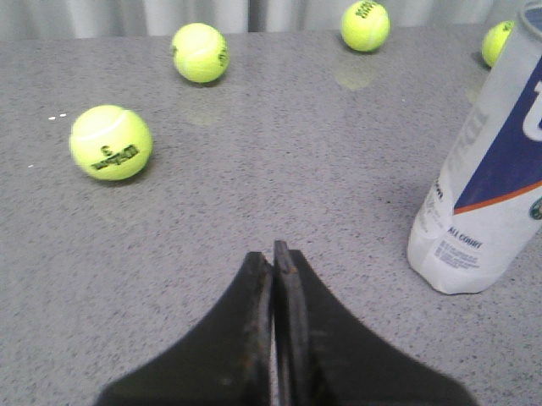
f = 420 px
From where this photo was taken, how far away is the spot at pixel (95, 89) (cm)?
51.4 cm
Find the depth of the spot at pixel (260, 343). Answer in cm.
6.8 cm
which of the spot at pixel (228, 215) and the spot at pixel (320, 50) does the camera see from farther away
the spot at pixel (320, 50)
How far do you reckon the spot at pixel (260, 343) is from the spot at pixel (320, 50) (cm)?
61.0 cm
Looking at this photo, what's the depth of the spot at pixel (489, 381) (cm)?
29.1 cm
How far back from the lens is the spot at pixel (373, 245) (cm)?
37.1 cm
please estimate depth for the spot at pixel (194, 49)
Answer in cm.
47.1 cm
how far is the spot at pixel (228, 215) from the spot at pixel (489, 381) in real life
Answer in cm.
23.8 cm
